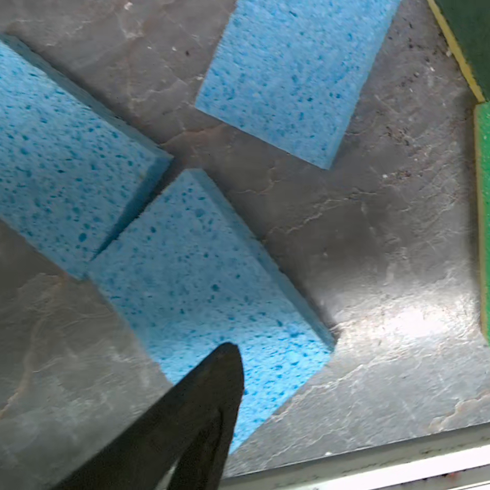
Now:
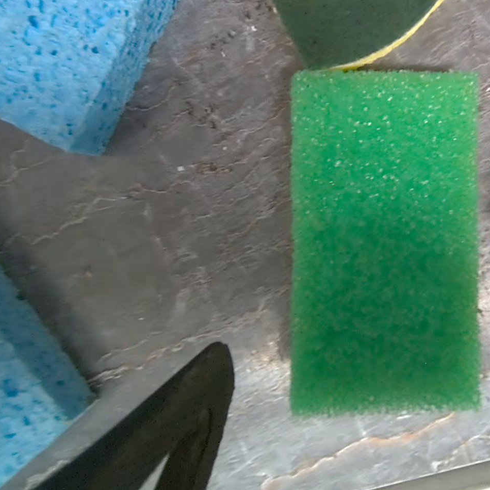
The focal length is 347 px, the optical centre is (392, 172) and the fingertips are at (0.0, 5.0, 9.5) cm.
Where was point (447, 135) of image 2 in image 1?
out of view
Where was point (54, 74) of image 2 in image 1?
[311, 114]
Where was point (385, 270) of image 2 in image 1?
out of view
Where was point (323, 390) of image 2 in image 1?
out of view
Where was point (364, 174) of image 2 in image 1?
out of view
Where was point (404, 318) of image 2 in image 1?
out of view
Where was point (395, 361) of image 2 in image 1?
out of view
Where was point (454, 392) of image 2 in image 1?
out of view
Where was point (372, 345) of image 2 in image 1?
out of view
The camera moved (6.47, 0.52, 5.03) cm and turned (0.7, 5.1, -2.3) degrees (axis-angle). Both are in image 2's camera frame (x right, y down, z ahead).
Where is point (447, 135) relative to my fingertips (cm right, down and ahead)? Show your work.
Match in image 1: out of view, so can't triangulate
Estimated depth ≈ 12.6 cm
Right of the camera = (x - centre x) · depth / focal length = (447 - 392) · 12.6 / 347 = 2.0 cm
Down from the camera = (y - centre y) · depth / focal length = (135 - 172) · 12.6 / 347 = -1.3 cm
From the fingertips = (right, down, depth) - fingertips = (2.0, -1.3, 12.6) - (0.0, 5.0, 9.5) = (2.0, -6.3, 3.1) cm
Between the fingers? no
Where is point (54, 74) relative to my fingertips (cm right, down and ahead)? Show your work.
Match in image 1: (311, 114)
Lens distortion: small
With the camera's turn undone = (311, 114) rotated by (-0.7, -5.1, 2.3) degrees = (280, 113)
Shift in x = 280 - 54 = 226 px
Pixels from centre = 280 - 392 = -112 px
Depth = (focal length · move right - pixels from centre · move ahead) / shift = (347 · 6.47 - (-112) · 5.03) / 226 = (2245.09 - (-563.36)) / 226 = 2808.45 / 226 = 12.4 cm
Right of the camera ≈ -12.1 cm
Down from the camera ≈ -3.3 cm
From the fingertips = (right, down, depth) - fingertips = (-12.1, -3.3, 12.4) - (0.0, 5.0, 9.5) = (-12.1, -8.3, 2.9) cm
Between the fingers? no
